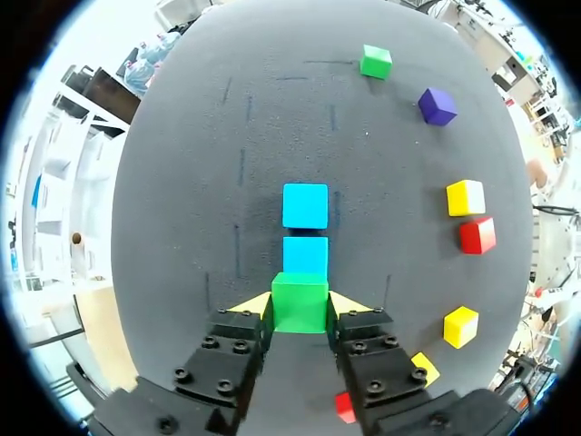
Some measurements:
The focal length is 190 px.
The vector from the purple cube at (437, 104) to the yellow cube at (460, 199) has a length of 3.8 inches.
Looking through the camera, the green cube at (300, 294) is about 3.9 inches away.
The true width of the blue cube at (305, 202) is 1.2 inches.
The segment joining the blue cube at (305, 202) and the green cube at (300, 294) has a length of 2.4 inches.
